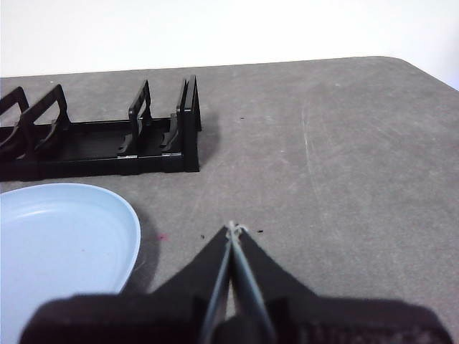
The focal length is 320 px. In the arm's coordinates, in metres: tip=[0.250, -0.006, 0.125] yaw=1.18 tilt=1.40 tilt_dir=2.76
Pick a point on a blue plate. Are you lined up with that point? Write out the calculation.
Blue plate: at (61, 240)
Where the gripper would land if lowered straight down: below the image
Gap right in the image ≈ -0.158 m
Gap up in the image ≈ 0.116 m
Image right, in the arm's axes = (cos(yaw), sin(yaw)) = (cos(1.18), sin(1.18)) = (0.381, 0.925)
Image up, in the arm's axes = (-sin(yaw), cos(yaw)) = (-0.925, 0.381)
Move = gap right * image right + gap up * image up = -0.158 * (0.381, 0.925) + 0.116 * (-0.925, 0.381) = (-0.167, -0.102) m
New position = tip + move = (0.250, -0.006) + (-0.167, -0.102) = (0.083, -0.108) m
Distance to move = sqrt((-0.167)^2 + (-0.102)^2) = 0.196 m
Lined up (within 0.02 m)? 0.196 >= 0.02, so no
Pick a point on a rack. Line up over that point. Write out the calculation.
Rack: at (101, 140)
Where the gripper would land if lowered straight down: below the image
Gap right in the image ≈ -0.181 m
Gap up in the image ≈ 0.290 m
Image right, in the arm's axes = (cos(yaw), sin(yaw)) = (cos(1.18), sin(1.18)) = (0.381, 0.925)
Image up, in the arm's axes = (-sin(yaw), cos(yaw)) = (-0.925, 0.381)
Move = gap right * image right + gap up * image up = -0.181 * (0.381, 0.925) + 0.290 * (-0.925, 0.381) = (-0.337, -0.057) m
New position = tip + move = (0.250, -0.006) + (-0.337, -0.057) = (-0.087, -0.063) m
Distance to move = sqrt((-0.337)^2 + (-0.057)^2) = 0.342 m
Lined up to begin with (within 0.02 m)? 0.342 >= 0.02, so no
